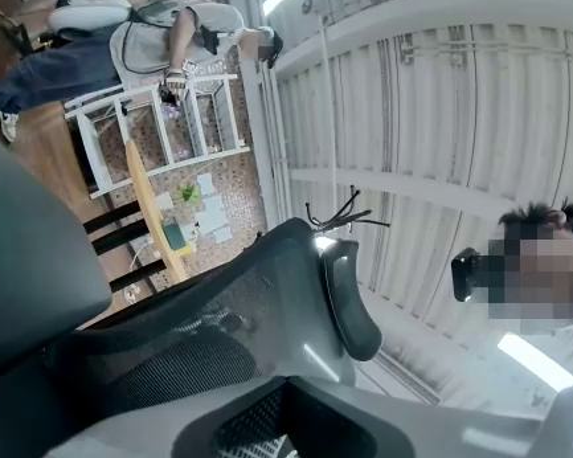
What margin of depth does the surface at (425,107) have over the surface at (138,277)? -> 0.54 m
am i right that the armrest at (344,303) is further from camera than the surface at (356,185) -> no
I want to know how far the surface at (147,282) is from the camera. -> 2.27 m
What's the distance from my viewpoint to the surface at (225,103)? -> 2.30 m
How much distance lies between the surface at (356,185) and the armrest at (344,303), point to point? -> 1.91 m
Would you say the surface at (139,151) is behind the surface at (286,342), depth-wise, from the camera's view? -> yes
Q: distance between the surface at (139,151) and the surface at (286,342)? -> 2.88 m
